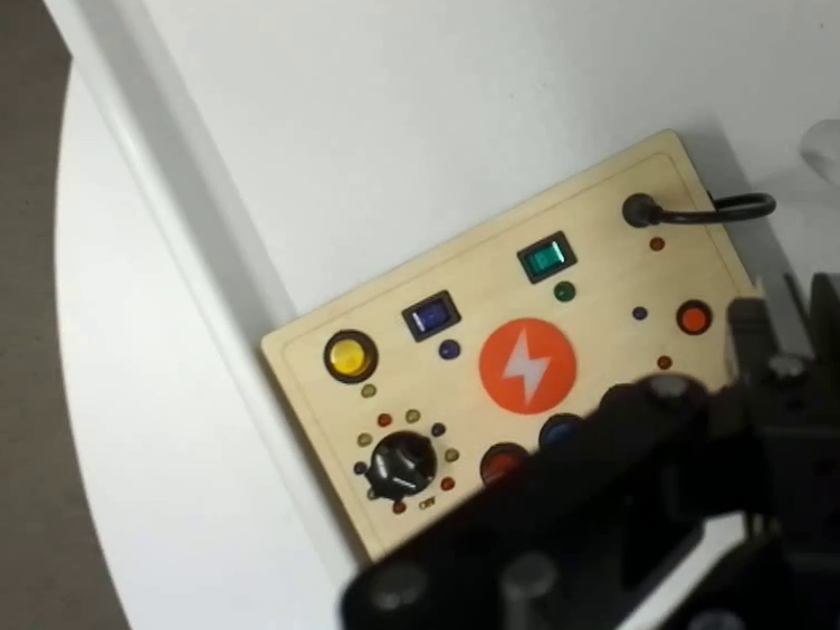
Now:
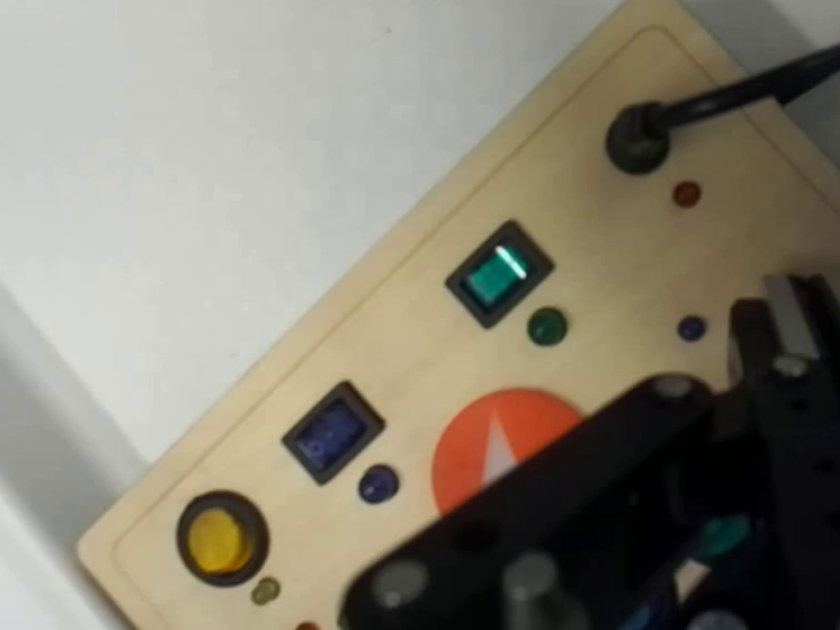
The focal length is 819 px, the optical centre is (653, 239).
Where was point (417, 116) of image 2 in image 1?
[515, 149]
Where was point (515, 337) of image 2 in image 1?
[546, 292]
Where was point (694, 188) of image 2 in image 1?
[661, 241]
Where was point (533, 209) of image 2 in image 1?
[574, 228]
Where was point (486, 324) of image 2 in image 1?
[532, 281]
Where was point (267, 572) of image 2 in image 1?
[371, 381]
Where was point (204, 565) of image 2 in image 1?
[337, 369]
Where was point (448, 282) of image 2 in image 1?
[518, 253]
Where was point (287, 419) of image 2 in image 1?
[407, 302]
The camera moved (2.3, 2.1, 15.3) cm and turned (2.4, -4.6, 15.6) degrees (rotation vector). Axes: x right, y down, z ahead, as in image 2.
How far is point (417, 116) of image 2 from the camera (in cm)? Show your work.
Match in image 1: (515, 149)
Lens distortion: small
Corrected for the turn = (515, 149) rotated by (-2.4, 4.6, -15.6) degrees = (567, 215)
Shift in x = 567 − 417 = 150 px
Pixels from centre = 567 − 653 = -86 px
Depth = (focal length × move right − pixels from centre × move ahead) ÷ shift = (819 × 2.3 − (-86) × 15.3) ÷ 150 = (1883.7 − (-1315.8)) ÷ 150 = 3199.5 ÷ 150 = 21.3 cm
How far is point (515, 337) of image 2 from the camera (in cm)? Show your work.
Match in image 1: (546, 292)
Lens distortion: small
Corrected for the turn = (546, 292) rotated by (-2.4, 4.6, -15.6) degrees = (634, 344)
Shift in x = 634 − 515 = 119 px
Pixels from centre = 634 − 653 = -19 px
Depth = (focal length × move right − pixels from centre × move ahead) ÷ shift = (819 × 2.3 − (-19) × 15.3) ÷ 119 = (1883.7 − (-290.7)) ÷ 119 = 2174.4 ÷ 119 = 18.3 cm
